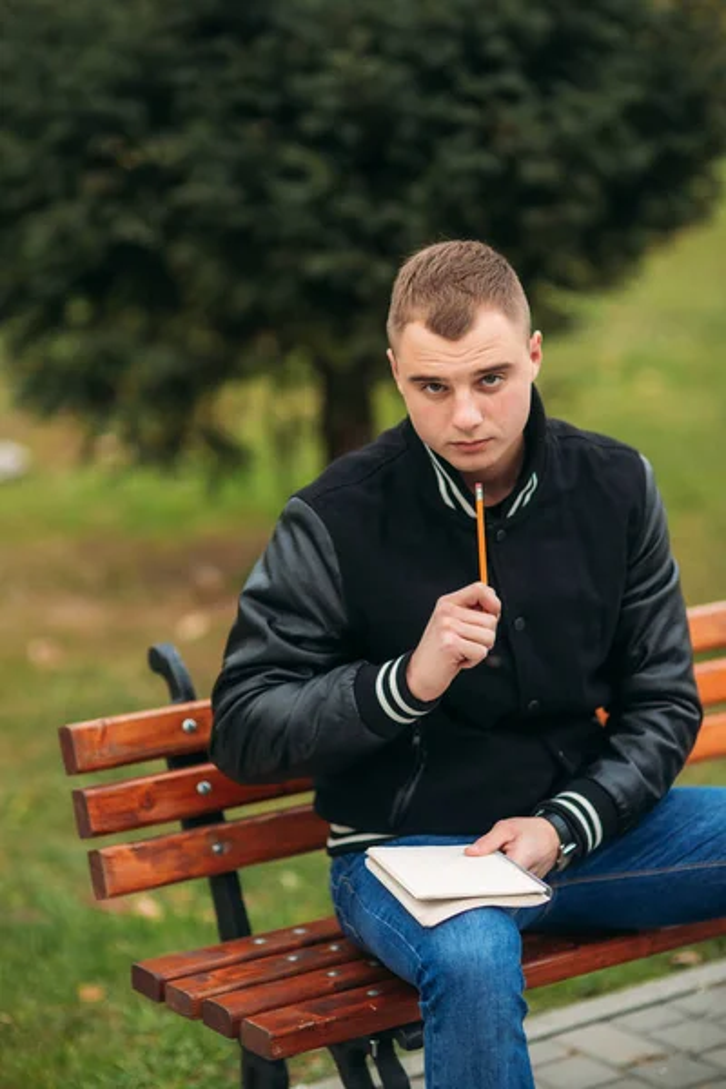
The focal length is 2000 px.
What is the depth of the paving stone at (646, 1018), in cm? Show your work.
Endpoints: (616, 1022), (680, 1001)
True size ≈ 15.4 cm
Apparent size = √((680 − 616)² + (1022 − 1001)²) = 67 px
Distance = focal length × true size / apparent size = 2000 × 15.4 / 67 = 459.7 cm
